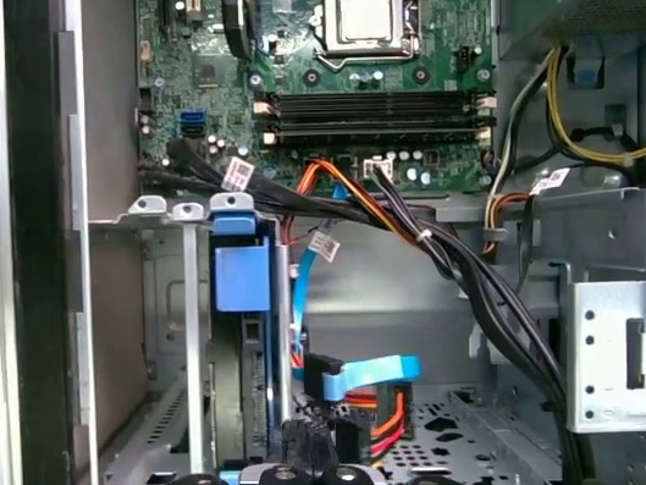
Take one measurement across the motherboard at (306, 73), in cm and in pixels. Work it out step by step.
Physical span ≈ 24.2 cm
Edges: (139, 73), (492, 73)
Span in the image = 492 - 139 = 353 px
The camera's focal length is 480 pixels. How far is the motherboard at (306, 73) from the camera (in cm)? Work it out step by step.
Distance = focal length * physical span / span in the image = 480 * 24.2 / 353 = 32.9 cm
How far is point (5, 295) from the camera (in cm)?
35.6
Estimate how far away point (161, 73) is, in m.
0.331
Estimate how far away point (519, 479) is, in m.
0.232
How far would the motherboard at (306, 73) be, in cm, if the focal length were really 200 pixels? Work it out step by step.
Distance = focal length * physical span / span in the image = 200 * 24.2 / 353 = 13.7 cm
